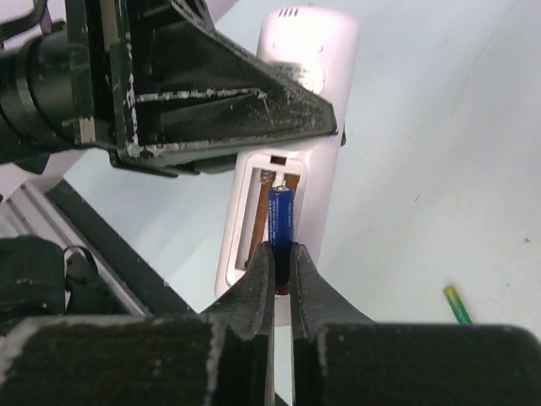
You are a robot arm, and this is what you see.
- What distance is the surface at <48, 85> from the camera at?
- 0.179 m
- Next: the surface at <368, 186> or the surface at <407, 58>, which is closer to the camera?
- the surface at <368, 186>
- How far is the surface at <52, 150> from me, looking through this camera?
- 0.209 m
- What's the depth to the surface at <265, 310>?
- 0.083 m
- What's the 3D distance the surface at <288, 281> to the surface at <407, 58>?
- 0.462 m
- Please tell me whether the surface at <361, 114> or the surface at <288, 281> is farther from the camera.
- the surface at <361, 114>
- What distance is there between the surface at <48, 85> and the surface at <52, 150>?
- 0.043 m
